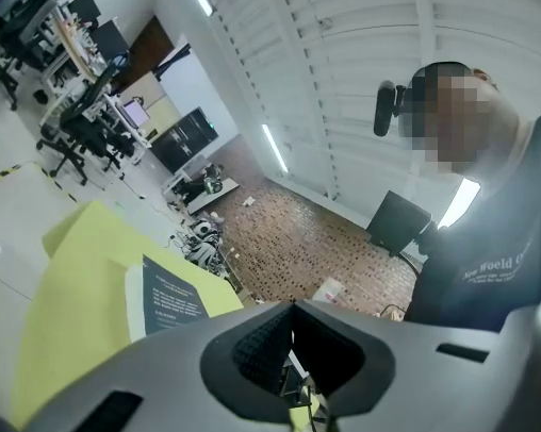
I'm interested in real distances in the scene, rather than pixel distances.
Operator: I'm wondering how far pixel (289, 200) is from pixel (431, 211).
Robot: 9.6 ft
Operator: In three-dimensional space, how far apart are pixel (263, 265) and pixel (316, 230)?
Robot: 4.1 ft
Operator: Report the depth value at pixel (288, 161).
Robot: 13.1 ft
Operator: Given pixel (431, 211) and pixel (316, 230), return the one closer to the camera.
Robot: pixel (431, 211)
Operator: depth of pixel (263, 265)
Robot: 10.2 ft
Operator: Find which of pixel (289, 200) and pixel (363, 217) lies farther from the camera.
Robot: pixel (289, 200)
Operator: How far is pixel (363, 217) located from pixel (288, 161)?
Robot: 7.6 ft
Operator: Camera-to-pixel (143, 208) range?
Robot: 7.5 ft
